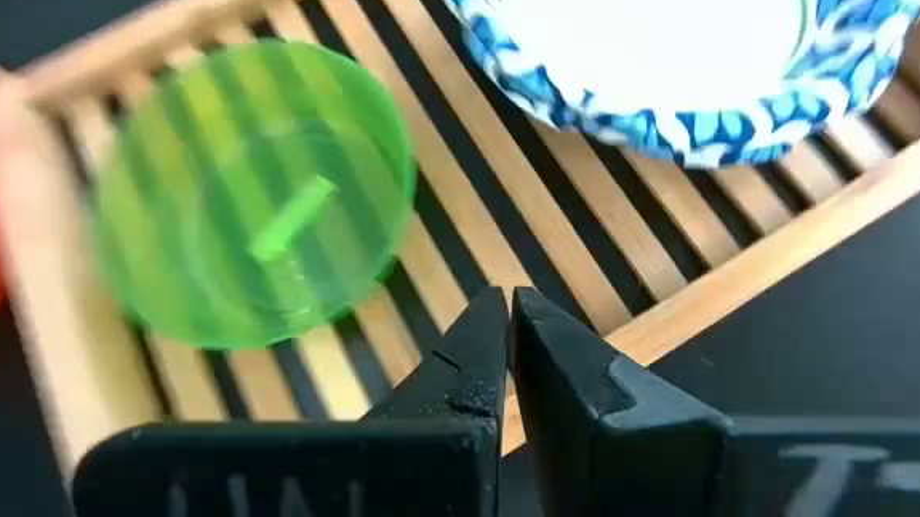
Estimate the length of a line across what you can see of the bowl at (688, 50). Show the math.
Actual size ≈ 14.4 cm
Edges: (471, 54), (900, 54)
Size in pixels = 900 − 471 = 429 px
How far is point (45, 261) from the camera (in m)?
0.207
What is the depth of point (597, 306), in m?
0.200
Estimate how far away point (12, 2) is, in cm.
28.2
